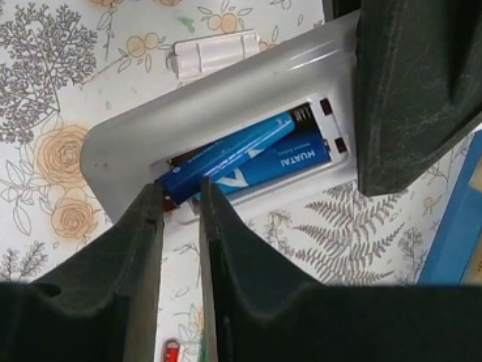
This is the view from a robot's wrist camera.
The Euclidean distance from the gripper fingertips to the blue battery at pixel (244, 144) is 0.02 m.
